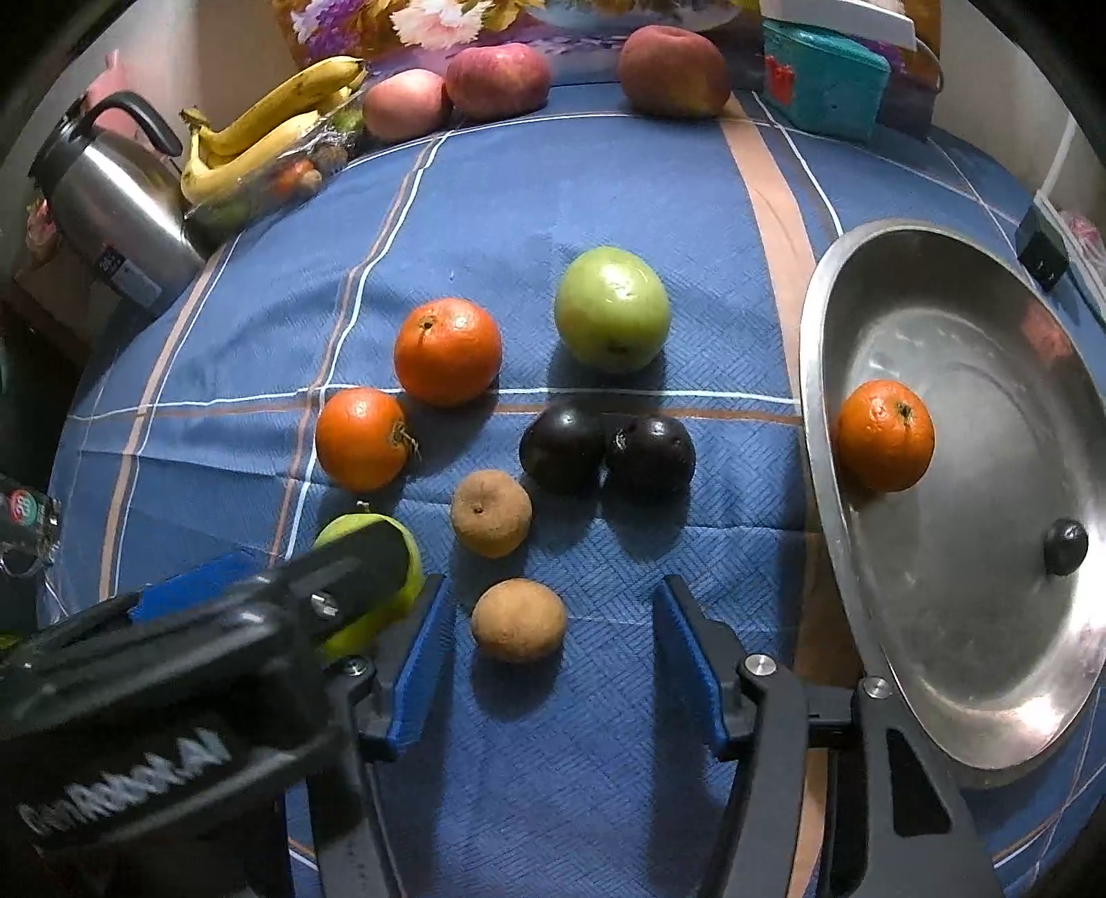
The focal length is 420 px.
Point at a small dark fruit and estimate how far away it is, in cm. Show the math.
Location: (562, 447)
Edges: (549, 490), (575, 406)
Span in the image = sqrt((575 - 549)**2 + (490 - 406)**2) = 88 px
Real span ~ 2.7 cm
Distance from the camera = focal length * real span / span in the image = 420 * 2.7 / 88 = 12.9 cm
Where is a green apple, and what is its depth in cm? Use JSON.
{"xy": [612, 313], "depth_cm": 11.7}
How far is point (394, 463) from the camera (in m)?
0.137
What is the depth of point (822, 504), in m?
0.090
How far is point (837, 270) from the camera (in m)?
0.109
